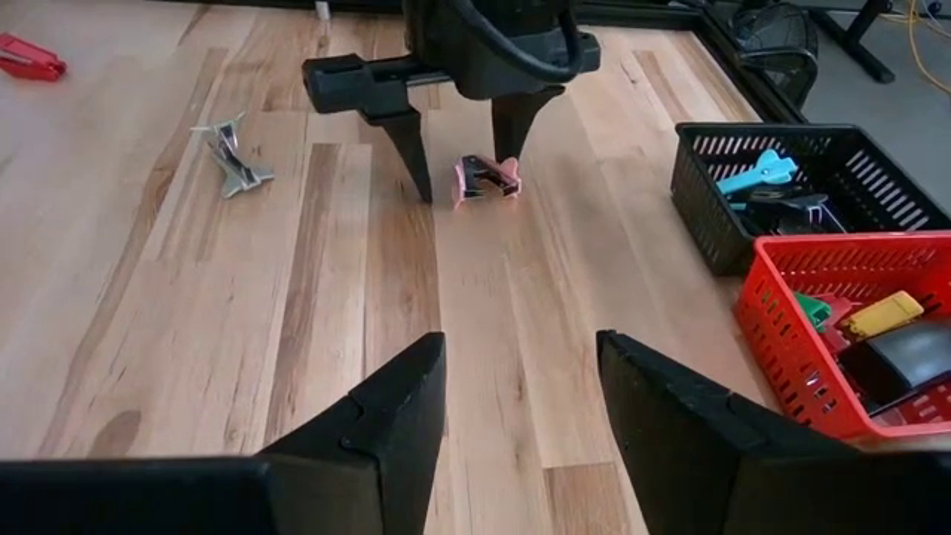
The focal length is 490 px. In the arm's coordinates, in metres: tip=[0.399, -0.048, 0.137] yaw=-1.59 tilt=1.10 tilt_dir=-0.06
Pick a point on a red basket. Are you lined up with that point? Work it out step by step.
Red basket: pixel (856, 266)
Going straight down, the gripper lands at: (480, 524)
Error right in the picture ~ 0.226 m
Error up in the picture ~ 0.138 m
Picture right, in the arm's axes = (cos(yaw), sin(yaw)) = (cos(-1.59), sin(-1.59)) = (-0.019, -1.000)
Picture up, in the arm's axes = (-sin(yaw), cos(yaw)) = (1.000, -0.019)
Move = error right * picture right + error up * picture up = 0.226 * (-0.019, -1.000) + 0.138 * (1.000, -0.019) = (0.134, -0.229) m
Target = tip + move = (0.399, -0.048) + (0.134, -0.229) = (0.533, -0.277) m
Distance to move = sqrt(0.134**2 + (-0.229)**2) = 0.265 m
Lined up (within 0.02 m)? 0.265 >= 0.02, so no
